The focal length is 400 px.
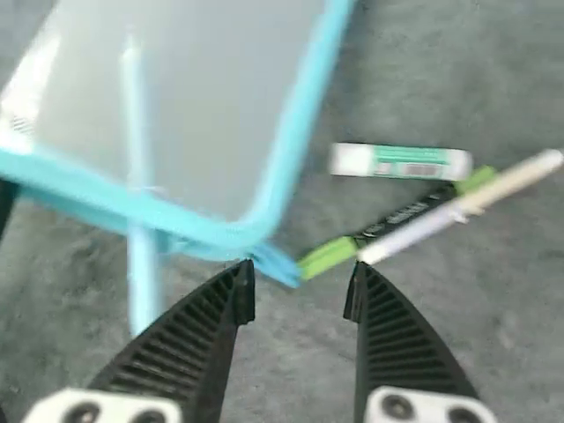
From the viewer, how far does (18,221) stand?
262 mm

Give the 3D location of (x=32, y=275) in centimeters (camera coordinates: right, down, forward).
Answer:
(-17.3, 4.3, 26.7)

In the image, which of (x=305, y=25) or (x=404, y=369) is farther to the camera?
(x=305, y=25)

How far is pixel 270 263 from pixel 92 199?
11.8cm

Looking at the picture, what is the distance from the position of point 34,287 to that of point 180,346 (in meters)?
0.229

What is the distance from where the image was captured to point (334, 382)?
279 millimetres

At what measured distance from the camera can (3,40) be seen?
24.7 centimetres

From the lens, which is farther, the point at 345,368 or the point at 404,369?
the point at 345,368

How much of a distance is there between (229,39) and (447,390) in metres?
0.231

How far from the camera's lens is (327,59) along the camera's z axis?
0.805 feet

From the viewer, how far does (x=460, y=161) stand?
249 millimetres

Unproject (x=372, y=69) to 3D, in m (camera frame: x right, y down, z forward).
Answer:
(0.053, -0.091, 0.255)

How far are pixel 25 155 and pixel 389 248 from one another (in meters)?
0.211

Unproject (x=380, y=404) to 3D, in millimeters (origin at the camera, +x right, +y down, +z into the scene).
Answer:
(17, 36, 75)

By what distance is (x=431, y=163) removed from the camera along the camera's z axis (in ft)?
0.811

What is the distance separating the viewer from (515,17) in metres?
0.253

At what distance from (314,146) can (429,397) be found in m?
0.199

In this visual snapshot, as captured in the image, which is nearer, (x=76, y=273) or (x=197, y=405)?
(x=197, y=405)

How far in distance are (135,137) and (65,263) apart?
103 mm

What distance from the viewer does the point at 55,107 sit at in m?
0.229

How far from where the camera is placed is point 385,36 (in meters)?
0.253
